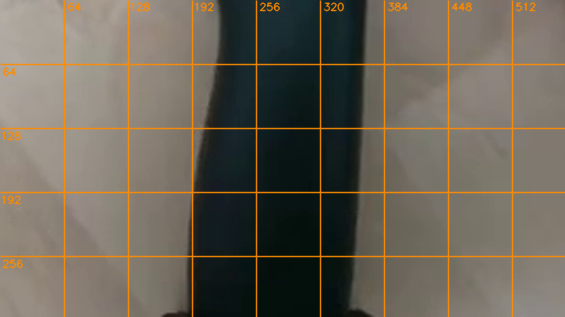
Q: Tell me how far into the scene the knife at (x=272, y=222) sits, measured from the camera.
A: 8.2 cm
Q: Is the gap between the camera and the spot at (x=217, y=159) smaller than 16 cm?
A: yes
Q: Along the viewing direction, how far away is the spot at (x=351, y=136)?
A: 8.0 cm
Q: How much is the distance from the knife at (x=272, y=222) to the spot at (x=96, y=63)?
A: 2.8 cm
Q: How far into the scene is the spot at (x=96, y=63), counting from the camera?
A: 7.8 cm
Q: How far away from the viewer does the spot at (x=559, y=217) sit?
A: 8.5 cm
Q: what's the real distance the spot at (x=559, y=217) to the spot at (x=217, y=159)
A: 4.2 cm
